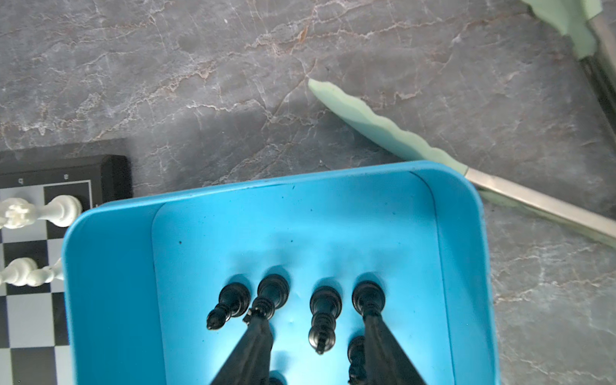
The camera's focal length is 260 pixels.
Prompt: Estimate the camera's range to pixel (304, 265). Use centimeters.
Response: 16.1 cm

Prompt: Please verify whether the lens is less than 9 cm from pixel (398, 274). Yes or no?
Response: No

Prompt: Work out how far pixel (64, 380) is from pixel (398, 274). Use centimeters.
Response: 21.6 cm

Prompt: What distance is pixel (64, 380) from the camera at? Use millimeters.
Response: 167 mm

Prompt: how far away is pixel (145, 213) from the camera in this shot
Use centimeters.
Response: 16.2 cm

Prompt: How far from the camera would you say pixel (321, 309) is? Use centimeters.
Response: 14.1 cm

